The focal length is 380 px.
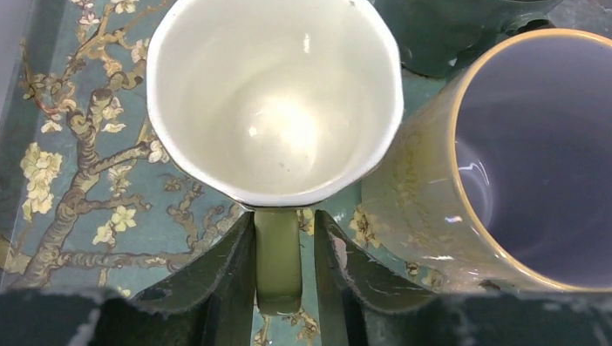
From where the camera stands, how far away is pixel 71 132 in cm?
22.6

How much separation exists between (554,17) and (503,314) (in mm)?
309

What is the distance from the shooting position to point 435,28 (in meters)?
0.20

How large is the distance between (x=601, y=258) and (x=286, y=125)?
0.12 meters

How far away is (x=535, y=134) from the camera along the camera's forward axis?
0.17 metres

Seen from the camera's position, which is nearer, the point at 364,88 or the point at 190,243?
the point at 364,88

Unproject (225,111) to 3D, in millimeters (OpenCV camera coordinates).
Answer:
(-30, -23, 140)

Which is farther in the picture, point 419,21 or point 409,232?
point 419,21

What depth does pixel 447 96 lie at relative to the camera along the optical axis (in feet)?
0.42

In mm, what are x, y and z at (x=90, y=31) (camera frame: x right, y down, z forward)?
(-142, -93, 239)

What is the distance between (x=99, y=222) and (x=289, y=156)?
0.456 feet

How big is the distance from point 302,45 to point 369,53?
0.03m

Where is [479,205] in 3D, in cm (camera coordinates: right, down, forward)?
(10.0, 1.9, 22.3)

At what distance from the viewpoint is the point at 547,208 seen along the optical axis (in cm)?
17.7

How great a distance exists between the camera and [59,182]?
220 mm

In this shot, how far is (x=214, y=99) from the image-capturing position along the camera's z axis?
13.5cm

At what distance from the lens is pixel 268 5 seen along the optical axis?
0.13 meters

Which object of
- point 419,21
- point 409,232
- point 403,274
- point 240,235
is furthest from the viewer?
point 403,274

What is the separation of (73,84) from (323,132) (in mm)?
182

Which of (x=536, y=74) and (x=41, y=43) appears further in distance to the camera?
(x=41, y=43)

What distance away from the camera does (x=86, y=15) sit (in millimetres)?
241

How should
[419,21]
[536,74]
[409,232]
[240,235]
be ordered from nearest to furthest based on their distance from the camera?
1. [240,235]
2. [536,74]
3. [409,232]
4. [419,21]

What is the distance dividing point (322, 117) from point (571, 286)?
0.10 meters
